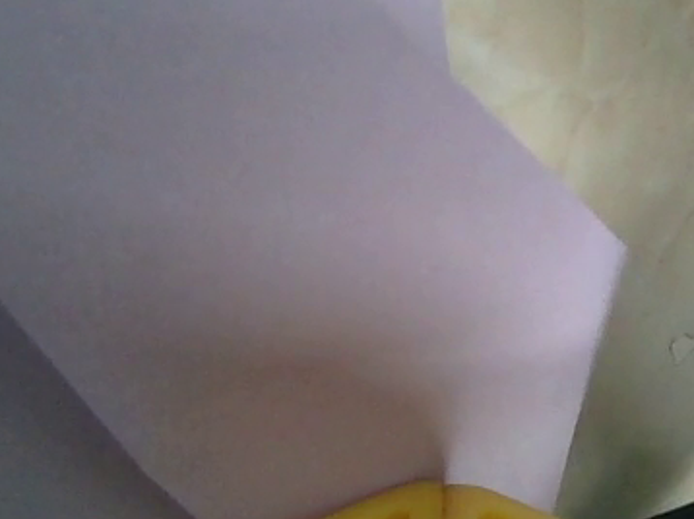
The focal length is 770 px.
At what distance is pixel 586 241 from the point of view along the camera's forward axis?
124mm

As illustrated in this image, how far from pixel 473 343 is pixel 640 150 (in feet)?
0.166

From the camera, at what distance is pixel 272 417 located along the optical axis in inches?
3.50

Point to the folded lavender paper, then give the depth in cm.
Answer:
(220, 163), 7.9 cm

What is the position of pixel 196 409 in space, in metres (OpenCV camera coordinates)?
(-0.015, 0.016, 0.083)

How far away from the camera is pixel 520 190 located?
0.111 m

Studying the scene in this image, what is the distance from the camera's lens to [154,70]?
72mm

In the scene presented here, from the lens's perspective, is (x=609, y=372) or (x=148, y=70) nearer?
(x=148, y=70)

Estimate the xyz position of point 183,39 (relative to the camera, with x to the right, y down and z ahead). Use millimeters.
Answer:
(-15, -21, 74)

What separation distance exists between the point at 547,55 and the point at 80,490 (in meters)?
0.082

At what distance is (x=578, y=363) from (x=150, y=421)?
78mm

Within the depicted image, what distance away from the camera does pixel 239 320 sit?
0.084 metres

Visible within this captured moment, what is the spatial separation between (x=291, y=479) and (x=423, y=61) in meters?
0.053

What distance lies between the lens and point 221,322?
0.082 meters

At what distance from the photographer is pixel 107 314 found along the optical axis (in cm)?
7.4

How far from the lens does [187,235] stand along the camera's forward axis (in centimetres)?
7.8

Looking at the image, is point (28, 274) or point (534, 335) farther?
point (534, 335)
